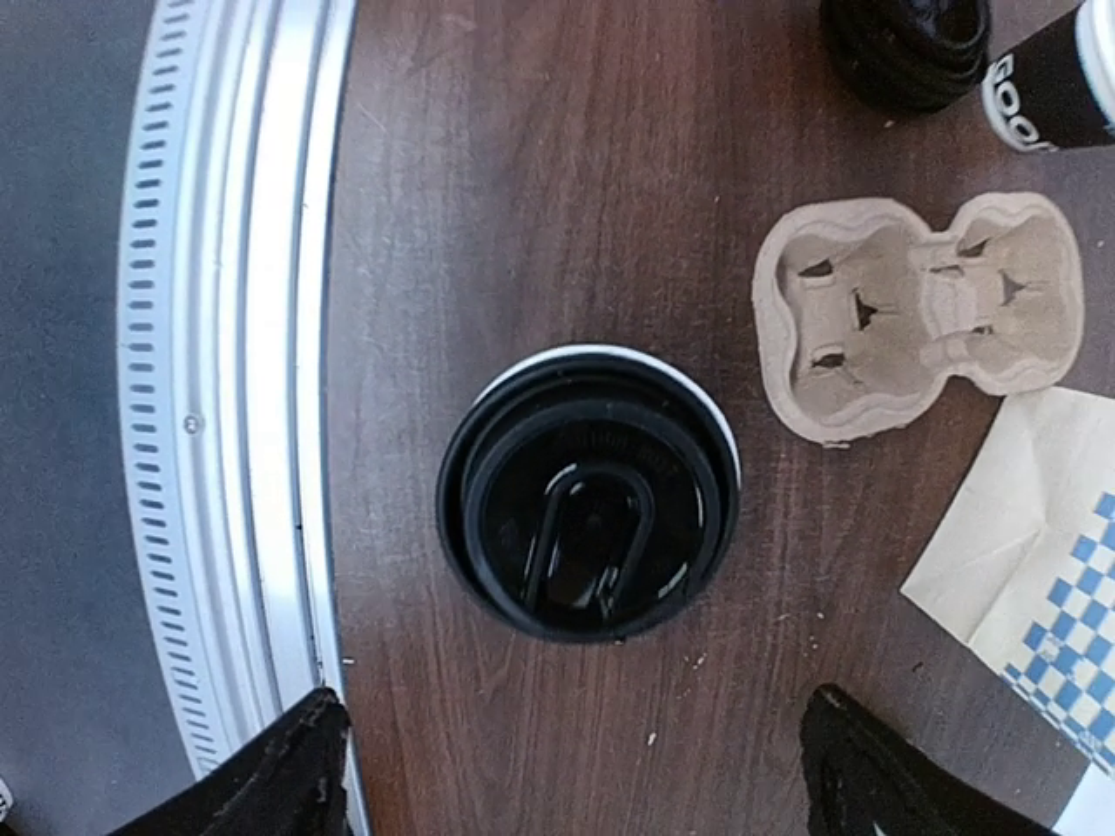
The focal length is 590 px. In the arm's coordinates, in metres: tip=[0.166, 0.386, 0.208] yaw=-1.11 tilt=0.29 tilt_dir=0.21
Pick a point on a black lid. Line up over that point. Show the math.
Black lid: pixel (589, 479)
Going straight down, the gripper lands at: (557, 583)
Offset right in the image ~ 0.009 m
Offset up in the image ~ 0.029 m
Image right, in the arm's axes = (cos(yaw), sin(yaw)) = (cos(-1.11), sin(-1.11)) = (0.445, -0.896)
Image up, in the arm's axes = (-sin(yaw), cos(yaw)) = (0.896, 0.445)
Move = offset right * image right + offset up * image up = 0.009 * (0.445, -0.896) + 0.029 * (0.896, 0.445) = (0.030, 0.005) m
Target = tip + move = (0.166, 0.386) + (0.030, 0.005) = (0.196, 0.391) m
Length of the move = sqrt(0.030**2 + 0.005**2) = 0.030 m
Lined up before the move (within 0.02 m)? 0.030 >= 0.02, so no
